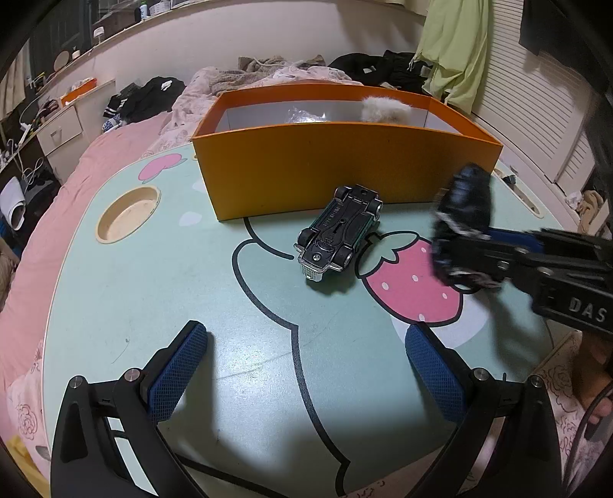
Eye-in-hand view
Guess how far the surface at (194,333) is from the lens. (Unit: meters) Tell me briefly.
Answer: The surface at (194,333) appears at a camera distance of 0.094 m.
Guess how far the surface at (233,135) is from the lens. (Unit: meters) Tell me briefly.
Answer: From the lens, the surface at (233,135) is about 0.110 m away.
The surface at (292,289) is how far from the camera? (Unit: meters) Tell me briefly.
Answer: From where the picture was taken, the surface at (292,289) is about 0.127 m away.
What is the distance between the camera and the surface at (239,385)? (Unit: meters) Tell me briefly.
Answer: The z-distance from the camera to the surface at (239,385) is 0.095 m.
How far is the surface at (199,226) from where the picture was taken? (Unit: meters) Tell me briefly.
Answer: The distance from the camera to the surface at (199,226) is 0.156 m.
